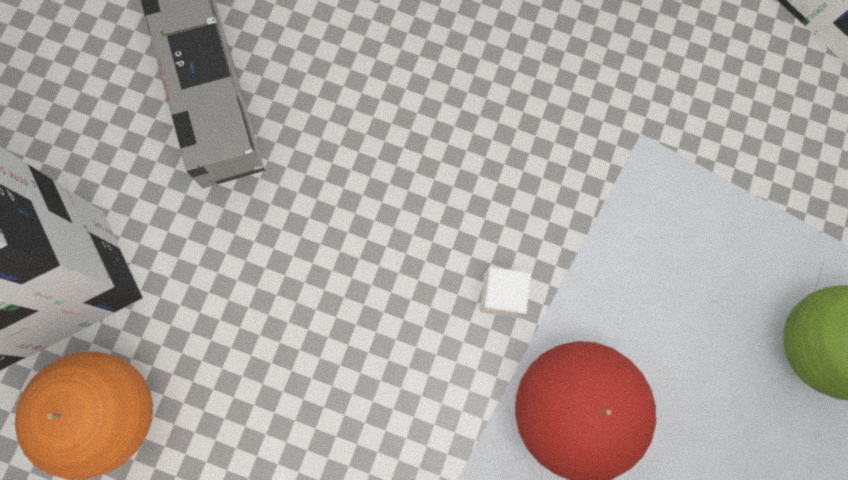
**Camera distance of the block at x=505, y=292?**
41.0 centimetres.

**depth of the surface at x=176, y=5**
43.0 centimetres.

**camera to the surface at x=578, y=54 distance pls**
47.5 centimetres.

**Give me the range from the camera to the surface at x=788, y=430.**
42.4 centimetres.

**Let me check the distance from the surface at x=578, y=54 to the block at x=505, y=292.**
18.2 centimetres.

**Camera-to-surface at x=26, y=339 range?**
38.5 centimetres.

